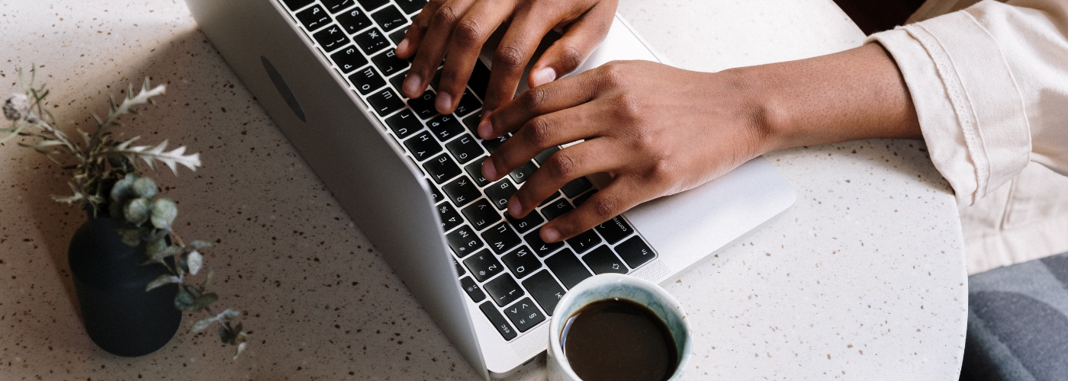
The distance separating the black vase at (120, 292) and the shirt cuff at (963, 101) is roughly 57cm.
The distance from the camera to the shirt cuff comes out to 59cm.
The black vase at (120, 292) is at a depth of 45cm.
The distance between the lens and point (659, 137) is 59cm.
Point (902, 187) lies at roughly 60cm from the camera.
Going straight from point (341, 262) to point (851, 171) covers 38cm.
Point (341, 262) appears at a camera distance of 55cm.
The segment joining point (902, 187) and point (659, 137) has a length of 19cm.
